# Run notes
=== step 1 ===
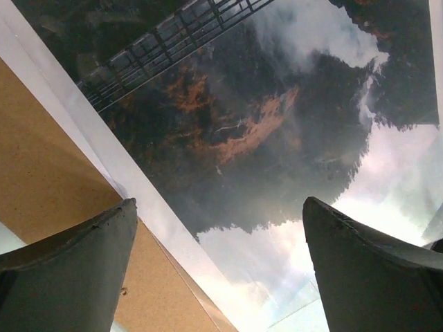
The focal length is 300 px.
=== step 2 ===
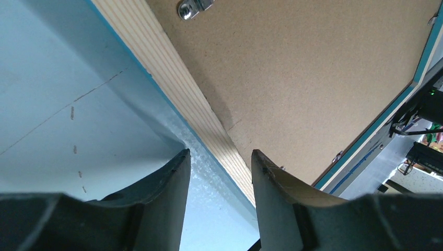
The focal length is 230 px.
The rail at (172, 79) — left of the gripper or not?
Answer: Yes.
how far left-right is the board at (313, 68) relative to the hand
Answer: Right 7.9 centimeters.
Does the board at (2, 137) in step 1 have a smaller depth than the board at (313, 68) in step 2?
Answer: Yes.
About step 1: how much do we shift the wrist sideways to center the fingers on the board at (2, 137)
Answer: Left 8.5 centimeters.
